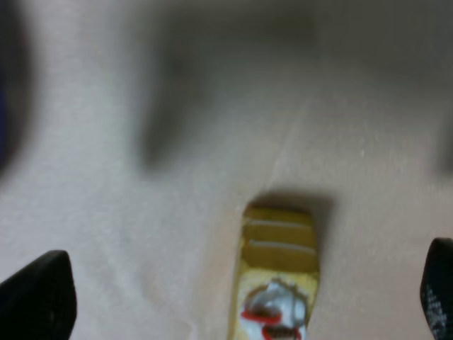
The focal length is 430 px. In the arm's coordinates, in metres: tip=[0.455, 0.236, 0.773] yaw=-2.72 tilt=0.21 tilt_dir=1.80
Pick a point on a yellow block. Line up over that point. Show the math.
Yellow block: pixel (278, 248)
Spot straight below the gripper: (242, 234)
Offset right in the image ≈ 0.011 m
Offset up in the image ≈ -0.005 m
Image right, in the arm's axes = (cos(yaw), sin(yaw)) = (cos(-2.72), sin(-2.72)) = (-0.912, -0.409)
Image up, in the arm's axes = (-sin(yaw), cos(yaw)) = (0.409, -0.912)
Move = offset right × image right + offset up × image up = 0.011 × (-0.912, -0.409) + (-0.005) × (0.409, -0.912) = (-0.012, 0.000) m
New position = tip + move = (0.455, 0.236) + (-0.012, 0.000) = (0.443, 0.236) m
Distance to move = √((-0.012)² + 0.000²) = 0.012 m
Already lined up (within 0.02 m)? 0.012 < 0.02, so yes
